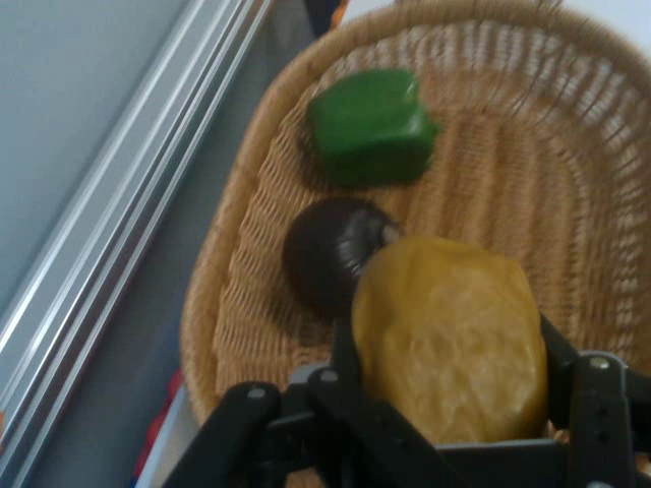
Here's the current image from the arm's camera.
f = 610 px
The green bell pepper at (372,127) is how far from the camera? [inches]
15 inches
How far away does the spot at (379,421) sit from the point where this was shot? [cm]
11 centimetres
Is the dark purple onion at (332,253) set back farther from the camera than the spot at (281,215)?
No
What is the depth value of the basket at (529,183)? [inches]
16 inches
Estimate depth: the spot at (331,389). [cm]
13 centimetres
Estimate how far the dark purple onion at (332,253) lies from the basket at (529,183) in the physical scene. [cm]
15 centimetres
